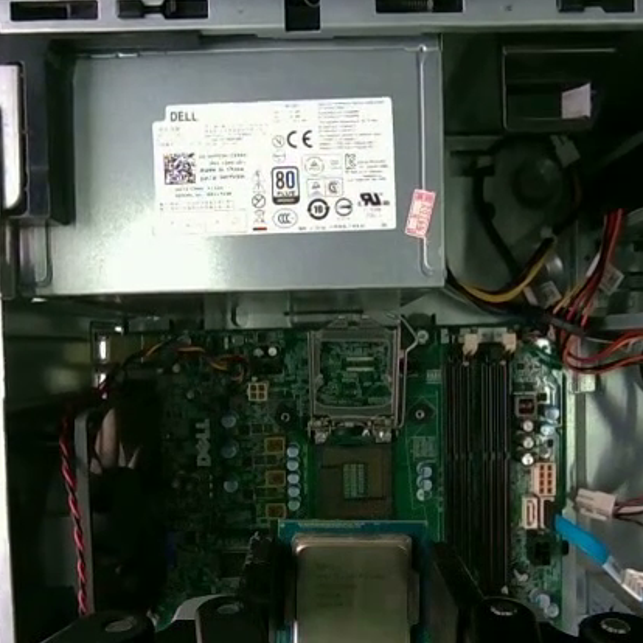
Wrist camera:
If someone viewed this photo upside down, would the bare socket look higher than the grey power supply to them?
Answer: yes
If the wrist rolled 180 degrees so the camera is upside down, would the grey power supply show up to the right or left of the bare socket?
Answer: right
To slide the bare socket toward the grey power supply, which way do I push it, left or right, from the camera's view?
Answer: left
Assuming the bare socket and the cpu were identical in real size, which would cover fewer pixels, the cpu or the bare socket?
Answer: the bare socket
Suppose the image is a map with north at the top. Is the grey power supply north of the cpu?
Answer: yes
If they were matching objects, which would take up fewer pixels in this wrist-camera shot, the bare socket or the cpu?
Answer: the bare socket
